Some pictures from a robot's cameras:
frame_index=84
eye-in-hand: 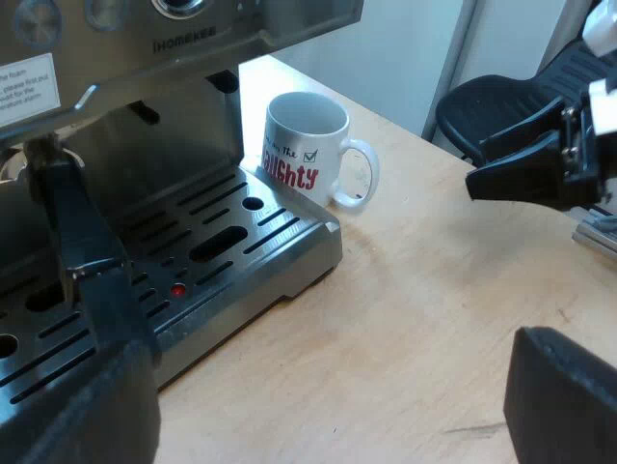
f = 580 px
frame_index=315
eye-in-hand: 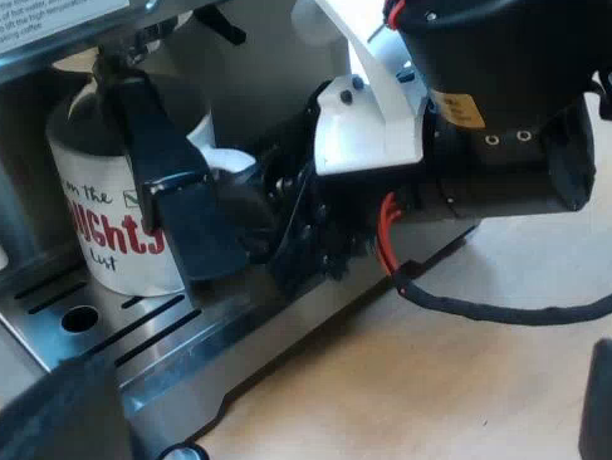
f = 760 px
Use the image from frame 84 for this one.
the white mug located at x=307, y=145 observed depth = 53.2 cm
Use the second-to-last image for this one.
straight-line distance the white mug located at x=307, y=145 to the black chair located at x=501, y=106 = 78.1 cm
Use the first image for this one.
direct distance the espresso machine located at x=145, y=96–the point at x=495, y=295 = 38.2 cm
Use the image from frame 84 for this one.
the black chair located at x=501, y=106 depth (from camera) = 118.6 cm
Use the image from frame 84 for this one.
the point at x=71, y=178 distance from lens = 27.3 cm
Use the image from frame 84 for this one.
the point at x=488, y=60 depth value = 126.5 cm
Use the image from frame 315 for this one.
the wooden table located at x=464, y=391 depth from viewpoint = 43.5 cm
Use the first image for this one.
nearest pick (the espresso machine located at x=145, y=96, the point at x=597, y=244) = the espresso machine located at x=145, y=96
